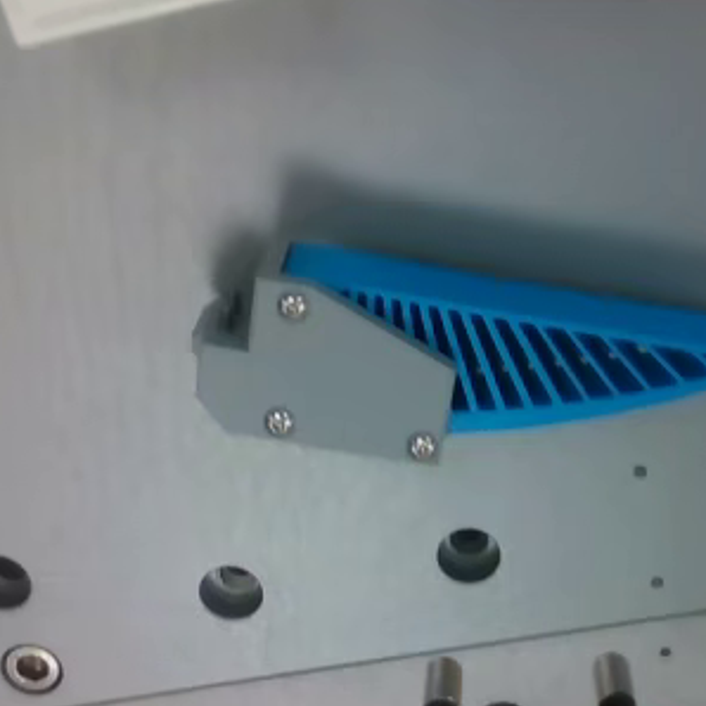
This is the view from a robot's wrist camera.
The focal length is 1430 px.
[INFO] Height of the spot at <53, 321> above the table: 0.0 centimetres
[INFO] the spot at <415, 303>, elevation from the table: 3.2 centimetres
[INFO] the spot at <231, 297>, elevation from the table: 1.6 centimetres
